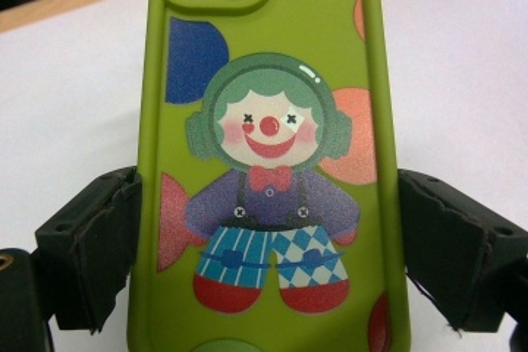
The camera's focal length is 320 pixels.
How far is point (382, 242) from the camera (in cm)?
8.2
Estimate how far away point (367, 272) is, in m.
0.081
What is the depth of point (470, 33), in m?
0.223
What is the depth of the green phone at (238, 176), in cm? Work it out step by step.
Real size: about 6.6 cm
Edges: (143, 176), (395, 176)
Apparent size = 395 - 143 = 252 px
Distance from the camera = focal length * real size / apparent size = 320 * 6.6 / 252 = 8.4 cm
